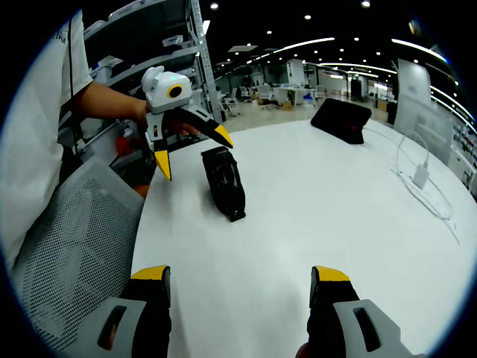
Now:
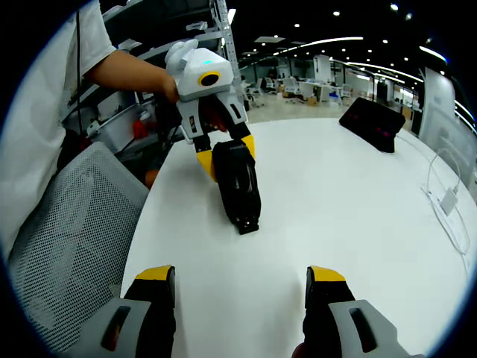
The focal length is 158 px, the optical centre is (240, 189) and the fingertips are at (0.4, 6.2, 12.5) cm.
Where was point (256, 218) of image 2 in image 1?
[242, 207]
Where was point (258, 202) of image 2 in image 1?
[242, 194]
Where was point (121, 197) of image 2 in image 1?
[120, 205]
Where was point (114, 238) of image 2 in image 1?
[116, 245]
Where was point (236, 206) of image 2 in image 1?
[225, 198]
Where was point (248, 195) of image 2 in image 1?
[235, 189]
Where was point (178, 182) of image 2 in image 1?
[171, 187]
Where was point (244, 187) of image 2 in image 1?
[230, 182]
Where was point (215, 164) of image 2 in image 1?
[205, 166]
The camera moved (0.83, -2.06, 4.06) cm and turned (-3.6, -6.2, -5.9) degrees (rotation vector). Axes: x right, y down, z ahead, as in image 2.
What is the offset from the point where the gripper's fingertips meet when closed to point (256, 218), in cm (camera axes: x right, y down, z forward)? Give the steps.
In image 1: (242, 207)
Lens distortion: small
Without the rotation = (242, 207) rotated by (3.6, 6.2, 5.9) degrees = (258, 198)
Disparity in y = 198 − 218 = -20 px
Pixels from centre = 198 − 189 = 9 px
Depth = (focal length × move down − pixels from centre × move ahead) / disparity = (158 × (-2.06) − 9 × 4.06) / (-20) = (-325.48 − 36.54) / (-20) = -362.02 / (-20) = 18.1 cm
Right of the camera = (x − centre x) × depth / focal length = (256 − 240) × 18.1 / 158 = 1.8 cm
Down from the camera = (y − centre y) × depth / focal length = (218 − 189) × 18.1 / 158 = 3.3 cm
Offset = (right, down, depth) − fingertips = (1.8, 3.3, 18.1) − (0.4, 6.2, 12.5) = (1.4, -2.9, 5.6) cm
If I closed now, would that point be between the fingertips? no
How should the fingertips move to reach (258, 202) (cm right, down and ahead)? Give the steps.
In image 1: (242, 194)
Lens distortion: small
Without the rotation = (242, 194) rotated by (3.6, 6.2, 5.9) degrees = (259, 185)
Disparity in y = 185 − 202 = -17 px
Pixels from centre = 185 − 189 = -4 px
Depth = (focal length × move down − pixels from centre × move ahead) / disparity = (158 × (-2.06) − (-4) × 4.06) / (-17) = (-325.48 − (-16.24)) / (-17) = -309.24 / (-17) = 18.2 cm
Right of the camera = (x − centre x) × depth / focal length = (258 − 240) × 18.2 / 158 = 2.1 cm
Down from the camera = (y − centre y) × depth / focal length = (202 − 189) × 18.2 / 158 = 1.5 cm
Offset = (right, down, depth) − fingertips = (2.1, 1.5, 18.2) − (0.4, 6.2, 12.5) = (1.7, -4.7, 5.7) cm
If I closed now, would that point be between the fingertips? no
